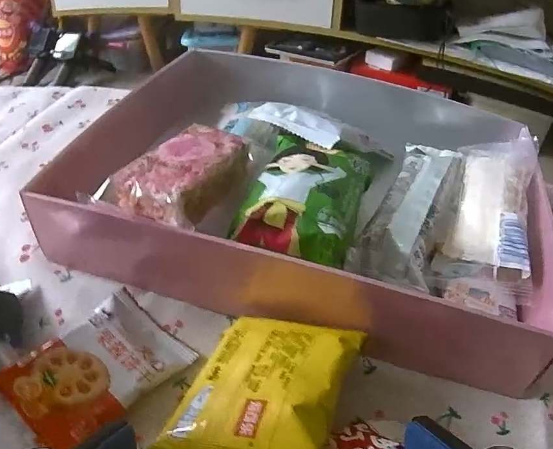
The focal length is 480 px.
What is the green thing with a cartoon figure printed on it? It is a green packet, probably holding a snack.
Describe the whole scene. An open box with several wrapped items in it sits on a table with a patterned white cloth. More packets lie on the cloth in front of it. Behind the table is a piece of furniture with wooden legs and assorted things stored around it.
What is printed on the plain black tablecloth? The tablecloth isn't plain black; it is white with a small red and green pattern.
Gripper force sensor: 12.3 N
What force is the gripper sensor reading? The gripper force sensor reads 12.3 N.
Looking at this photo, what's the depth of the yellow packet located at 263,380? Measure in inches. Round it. Depth: 6 inches.
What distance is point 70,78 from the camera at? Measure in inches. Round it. Maybe 45 inches.
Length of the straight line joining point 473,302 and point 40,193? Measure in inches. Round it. Around 8 inches.
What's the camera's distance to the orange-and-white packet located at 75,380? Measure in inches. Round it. I'd say 6 inches.
